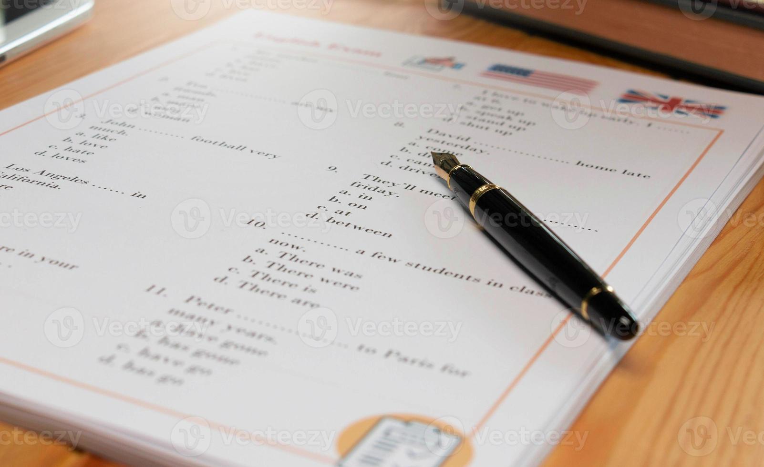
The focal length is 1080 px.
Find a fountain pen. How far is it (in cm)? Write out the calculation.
Pixel: (538, 249)
Endpoints: (432, 152), (633, 336)
Span in pixels = sqrt((633 - 432)**2 + (336 - 152)**2) = 273 px
Actual span ~ 11.3 cm
Depth = focal length * actual span / span in pixels = 1080 * 11.3 / 273 = 44.7 cm
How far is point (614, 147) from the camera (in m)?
0.566
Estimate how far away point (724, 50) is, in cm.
65.4
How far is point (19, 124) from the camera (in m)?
0.588
